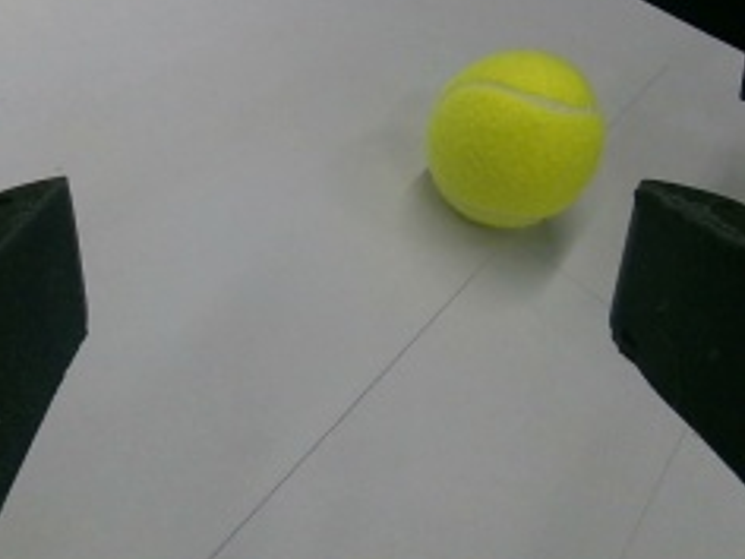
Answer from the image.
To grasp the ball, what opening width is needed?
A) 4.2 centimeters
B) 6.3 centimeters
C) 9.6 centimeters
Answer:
B)
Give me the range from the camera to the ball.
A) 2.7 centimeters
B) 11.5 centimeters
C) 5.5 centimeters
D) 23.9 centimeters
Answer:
D)
